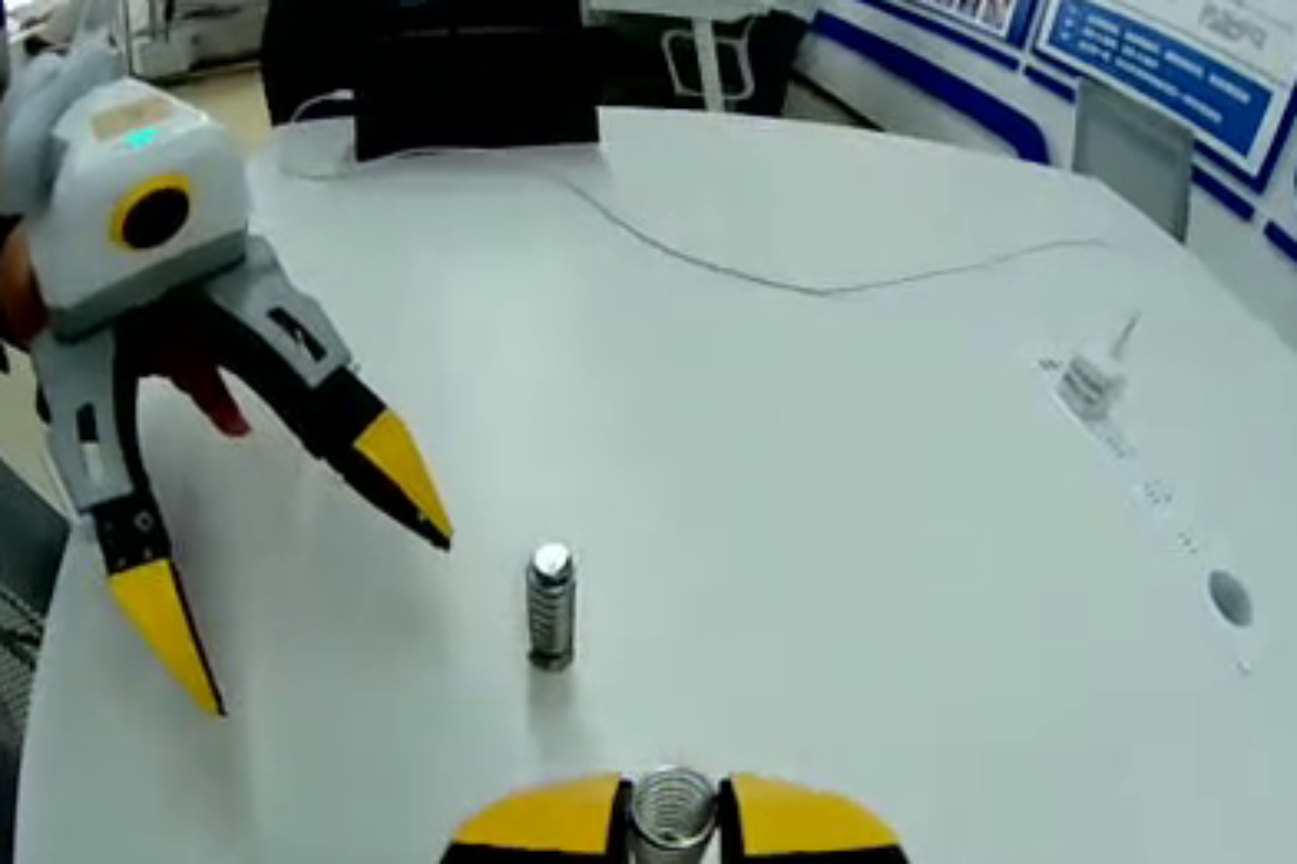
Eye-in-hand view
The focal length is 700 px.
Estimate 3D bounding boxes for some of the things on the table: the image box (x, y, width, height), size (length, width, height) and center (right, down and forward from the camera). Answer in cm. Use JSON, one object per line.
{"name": "silver metal cylinder", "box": [526, 543, 50, 126], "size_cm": [1.4, 1.1, 5.8], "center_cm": [-3.2, 6.0, 22.2]}

